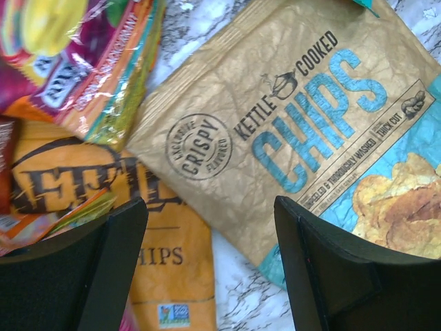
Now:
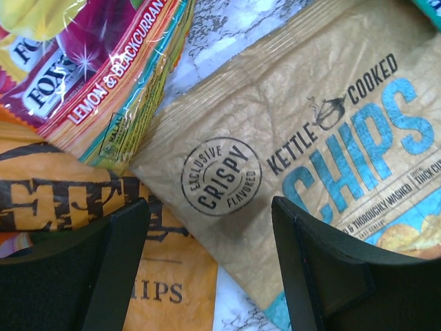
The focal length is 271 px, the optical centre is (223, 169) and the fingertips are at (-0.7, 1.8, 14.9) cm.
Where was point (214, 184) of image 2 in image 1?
[193, 153]
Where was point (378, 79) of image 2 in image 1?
[322, 53]
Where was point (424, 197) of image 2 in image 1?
[389, 147]
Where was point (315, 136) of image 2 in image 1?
[274, 105]
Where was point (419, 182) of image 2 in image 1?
[381, 135]
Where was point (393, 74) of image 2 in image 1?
[335, 47]
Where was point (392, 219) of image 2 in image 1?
[363, 171]
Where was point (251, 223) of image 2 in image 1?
[231, 184]
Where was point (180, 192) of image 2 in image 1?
[166, 162]
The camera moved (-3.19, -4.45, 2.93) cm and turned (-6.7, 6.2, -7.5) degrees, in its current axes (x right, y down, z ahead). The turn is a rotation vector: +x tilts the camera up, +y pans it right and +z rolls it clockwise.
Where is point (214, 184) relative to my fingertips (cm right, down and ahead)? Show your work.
Same point in image 1: (193, 153)
Lens distortion: small
Without the rotation = (193, 153) rotated by (6.7, -6.2, 7.5) degrees = (167, 114)
Shift in y = 114 − 184 = -70 px
Pixels from centre = 114 − 169 = -55 px
Depth = (focal length × move down − pixels from centre × move ahead) / shift = (271 × (-4.45) − (-55) × 2.93) / (-70) = (-1205.95 − (-161.15)) / (-70) = -1044.8 / (-70) = 14.9 cm
Right of the camera = (x − centre x) × depth / focal length = (214 − 223) × 14.9 / 271 = -0.5 cm
Down from the camera = (y − centre y) × depth / focal length = (184 − 169) × 14.9 / 271 = 0.8 cm
From the fingertips = (right, down, depth) − fingertips = (-0.5, 0.8, 14.9) − (-0.7, 1.8, 14.9) = (0.2, -1.0, 0.0) cm
Would the fingertips close on that exact spot? maybe
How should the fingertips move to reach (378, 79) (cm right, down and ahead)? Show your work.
Same point in image 1: (322, 53)
Lens distortion: small
Without the rotation = (322, 53) rotated by (6.7, -6.2, 7.5) degrees = (311, 31)
Shift in x = 311 − 378 = -67 px
Pixels from centre = 311 − 223 = 88 px
Depth = (focal length × move right − pixels from centre × move ahead) / shift = (271 × (-3.19) − 88 × 2.93) / (-67) = (-864.49 − 257.84) / (-67) = -1122.33 / (-67) = 16.8 cm
Right of the camera ≈ 9.8 cm
Down from the camera ≈ -5.6 cm
From the fingertips = (right, down, depth) − fingertips = (9.8, -5.6, 16.8) − (-0.7, 1.8, 14.9) = (10.5, -7.4, 1.9) cm
Would the fingertips close on that exact spot? no
